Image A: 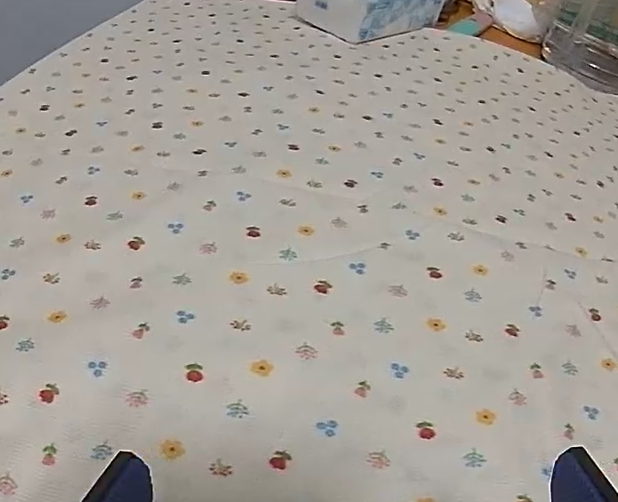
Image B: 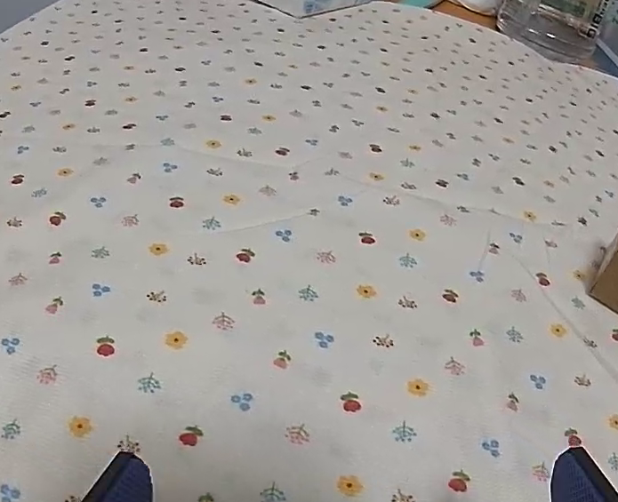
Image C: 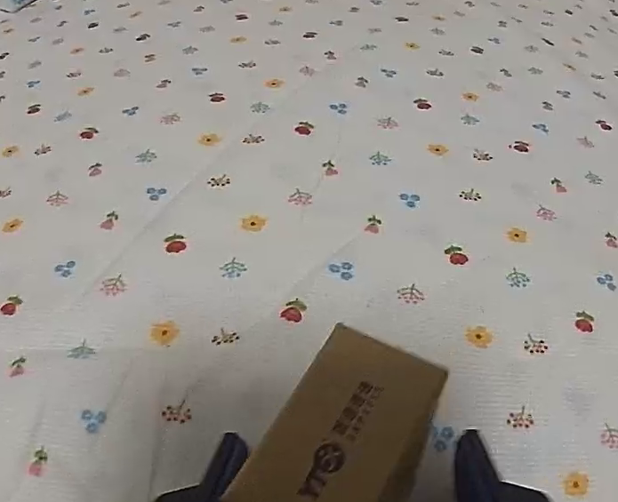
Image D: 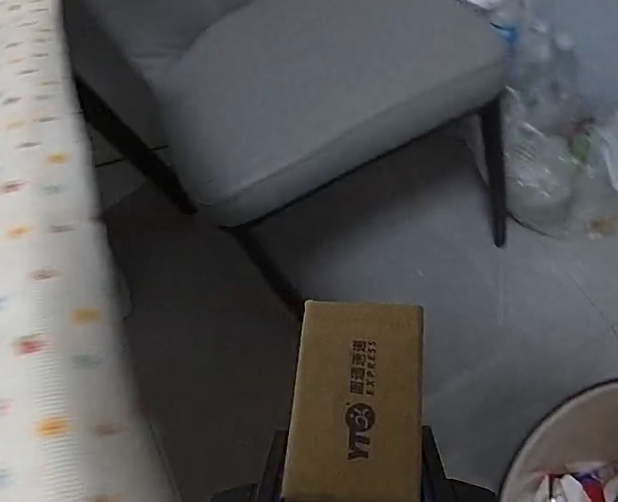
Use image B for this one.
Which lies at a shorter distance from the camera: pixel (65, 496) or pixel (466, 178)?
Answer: The nearer one is pixel (65, 496).
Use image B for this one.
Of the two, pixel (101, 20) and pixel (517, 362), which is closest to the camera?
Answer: Pixel (517, 362) is closer.
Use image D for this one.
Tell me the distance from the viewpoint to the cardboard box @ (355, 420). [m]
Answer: The depth is 0.10 meters.
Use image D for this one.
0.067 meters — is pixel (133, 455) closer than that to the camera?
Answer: No
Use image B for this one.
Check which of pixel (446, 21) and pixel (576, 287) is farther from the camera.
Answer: It's pixel (446, 21).
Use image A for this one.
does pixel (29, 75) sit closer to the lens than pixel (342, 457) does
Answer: No
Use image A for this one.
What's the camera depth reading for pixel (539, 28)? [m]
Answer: Maybe 0.62 meters.
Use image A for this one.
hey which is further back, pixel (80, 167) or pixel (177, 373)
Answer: I'd go with pixel (80, 167).
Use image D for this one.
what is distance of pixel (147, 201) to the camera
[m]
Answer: 1.29 meters, roughly.
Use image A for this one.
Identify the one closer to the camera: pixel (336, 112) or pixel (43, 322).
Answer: The nearer one is pixel (43, 322).
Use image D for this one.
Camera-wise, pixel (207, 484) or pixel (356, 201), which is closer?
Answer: Pixel (207, 484) is the nearer one.
